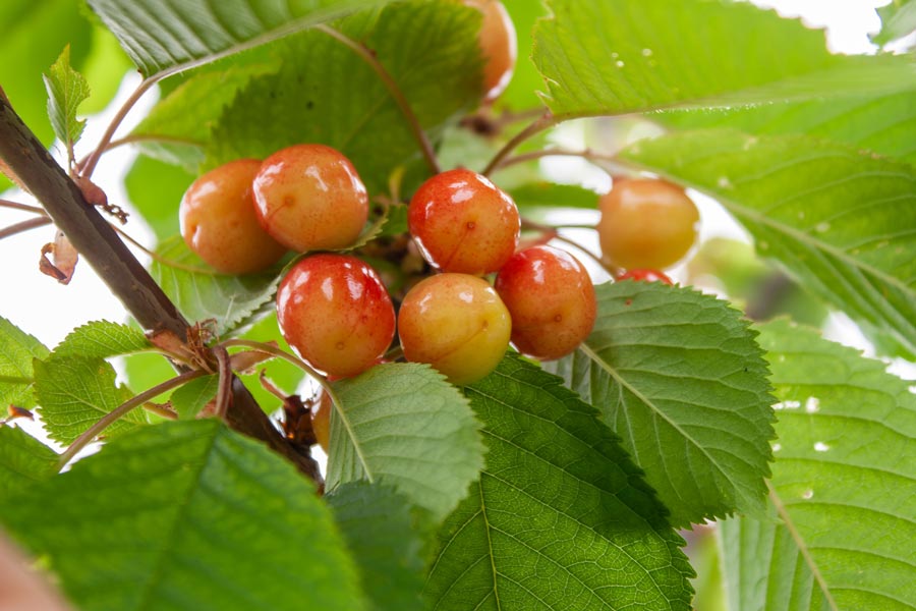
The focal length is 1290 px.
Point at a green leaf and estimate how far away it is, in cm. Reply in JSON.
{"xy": [681, 395], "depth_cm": 23.1}
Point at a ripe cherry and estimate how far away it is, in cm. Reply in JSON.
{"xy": [336, 314], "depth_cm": 20.7}
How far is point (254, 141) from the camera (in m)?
0.253
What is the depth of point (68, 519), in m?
0.164
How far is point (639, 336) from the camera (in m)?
0.239
